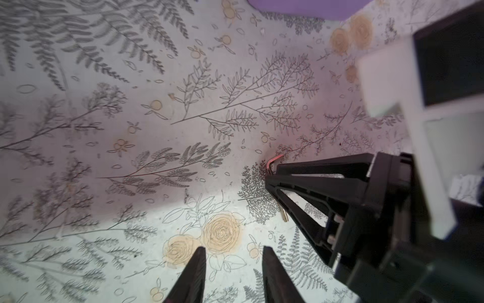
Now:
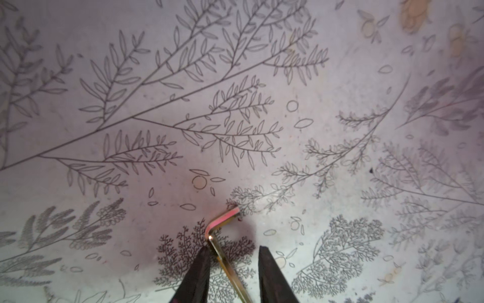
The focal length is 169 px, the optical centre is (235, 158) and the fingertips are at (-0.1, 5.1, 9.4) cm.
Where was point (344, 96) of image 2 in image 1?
[326, 106]
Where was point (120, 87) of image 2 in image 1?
[237, 90]
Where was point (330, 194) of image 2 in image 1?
[322, 154]
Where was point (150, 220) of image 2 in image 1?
[240, 156]
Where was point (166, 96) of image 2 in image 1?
[254, 96]
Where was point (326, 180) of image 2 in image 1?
[320, 146]
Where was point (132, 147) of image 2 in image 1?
[238, 117]
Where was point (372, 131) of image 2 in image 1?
[339, 124]
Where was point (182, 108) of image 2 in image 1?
[260, 102]
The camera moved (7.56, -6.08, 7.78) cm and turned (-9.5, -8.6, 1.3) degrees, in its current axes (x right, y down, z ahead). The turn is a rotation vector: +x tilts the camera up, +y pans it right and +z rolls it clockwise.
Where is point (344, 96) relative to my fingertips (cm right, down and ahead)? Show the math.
Match in image 1: (326, 106)
Lens distortion: small
Without the rotation = (326, 106) rotated by (9.5, 8.6, -1.3) degrees = (369, 63)
Parallax in y = 63 - 96 = -33 px
Pixels from centre = 63 - 158 = -95 px
Depth = (focal length * move down - pixels from centre * move ahead) / parallax = (169 * (-6.08) - (-95) * 7.78) / (-33) = (-1027.52 - (-739.1)) / (-33) = -288.42 / (-33) = 8.7 cm
Right of the camera: about 5.6 cm
Down from the camera: about -3.0 cm
Offset = (right, down, depth) - fingertips = (5.6, -3.0, 8.7) - (-0.1, 5.1, 9.4) = (5.7, -8.1, -0.7) cm
Would closing now pinch that exact spot? no
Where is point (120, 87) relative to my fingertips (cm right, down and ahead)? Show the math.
Match in image 1: (237, 90)
Lens distortion: small
Without the rotation = (237, 90) rotated by (9.5, 8.6, -1.3) degrees = (262, 53)
Parallax in x = 262 - 120 = 142 px
Pixels from centre = 262 - 235 = 27 px
Depth = (focal length * move right - pixels from centre * move ahead) / parallax = (169 * 7.56 - 27 * 7.78) / 142 = (1277.64 - 210.06) / 142 = 1067.58 / 142 = 7.5 cm
Right of the camera: about -5.1 cm
Down from the camera: about -3.0 cm
Offset = (right, down, depth) - fingertips = (-5.1, -3.0, 7.5) - (-0.1, 5.1, 9.4) = (-5.0, -8.1, -1.9) cm
Would closing now pinch that exact spot? no
